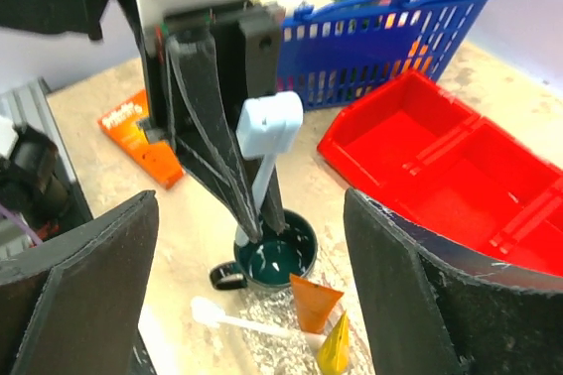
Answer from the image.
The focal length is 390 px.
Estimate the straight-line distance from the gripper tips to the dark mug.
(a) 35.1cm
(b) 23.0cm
a
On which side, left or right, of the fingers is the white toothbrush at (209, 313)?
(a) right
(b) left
b
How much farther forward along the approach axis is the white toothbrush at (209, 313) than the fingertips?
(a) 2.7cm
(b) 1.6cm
a
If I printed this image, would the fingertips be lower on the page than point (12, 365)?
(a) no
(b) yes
a
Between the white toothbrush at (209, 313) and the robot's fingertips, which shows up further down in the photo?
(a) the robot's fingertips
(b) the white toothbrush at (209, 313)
b
